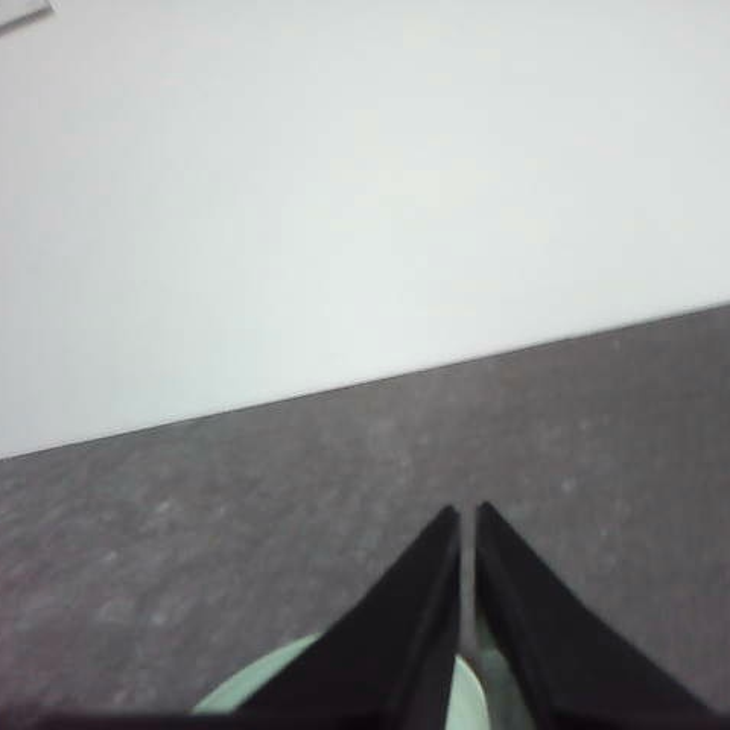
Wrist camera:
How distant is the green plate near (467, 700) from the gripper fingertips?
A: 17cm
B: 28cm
B
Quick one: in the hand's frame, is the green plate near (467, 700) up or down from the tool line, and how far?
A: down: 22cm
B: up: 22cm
A
